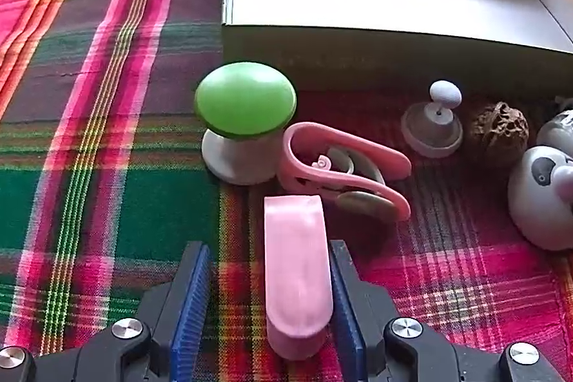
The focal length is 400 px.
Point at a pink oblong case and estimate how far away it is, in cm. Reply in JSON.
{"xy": [296, 274], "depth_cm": 10.2}
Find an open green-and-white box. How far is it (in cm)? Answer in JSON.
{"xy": [393, 49], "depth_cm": 15.3}
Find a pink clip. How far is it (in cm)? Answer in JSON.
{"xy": [345, 171], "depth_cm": 13.3}
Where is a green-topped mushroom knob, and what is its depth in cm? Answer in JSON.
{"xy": [243, 119], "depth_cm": 12.3}
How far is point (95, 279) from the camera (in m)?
0.122
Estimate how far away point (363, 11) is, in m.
0.209
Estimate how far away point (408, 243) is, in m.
0.131
